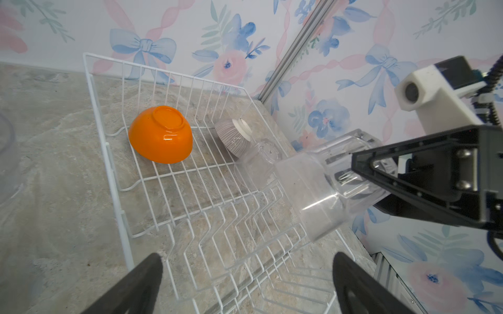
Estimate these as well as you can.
Prompt: With pixel columns counted from the left edge, is the centre column minus the orange bowl at x=159, y=133's column positive or negative?
Response: Positive.

Prompt: Which side of the image has the orange bowl at x=159, y=133 in it, left or right?
Response: Left.

